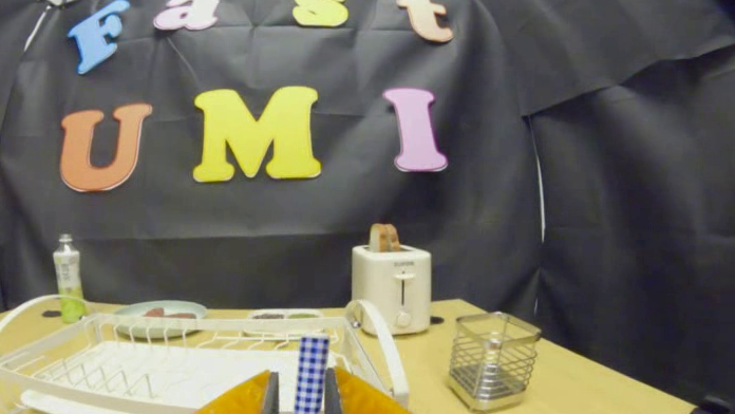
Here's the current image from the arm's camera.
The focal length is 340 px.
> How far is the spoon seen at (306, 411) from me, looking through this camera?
around 4.6 in
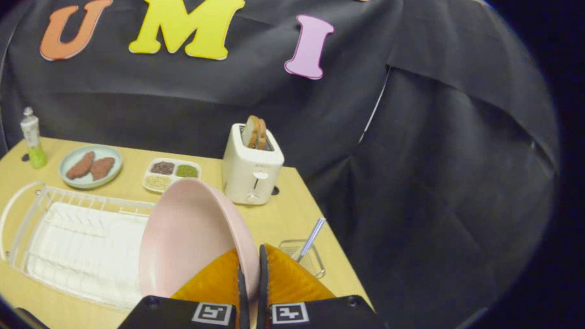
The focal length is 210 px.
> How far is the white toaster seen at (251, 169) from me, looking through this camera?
around 18.9 in
